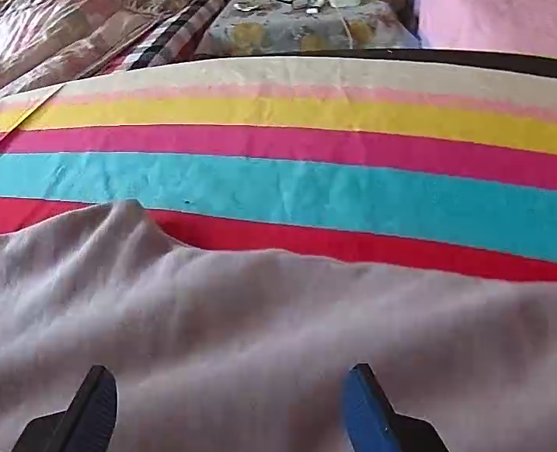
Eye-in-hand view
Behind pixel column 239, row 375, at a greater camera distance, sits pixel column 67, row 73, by thirty-three inches.
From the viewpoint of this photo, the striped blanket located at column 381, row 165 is thirteen inches away.
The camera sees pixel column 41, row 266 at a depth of eleven inches.
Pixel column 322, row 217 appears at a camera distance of eleven inches.
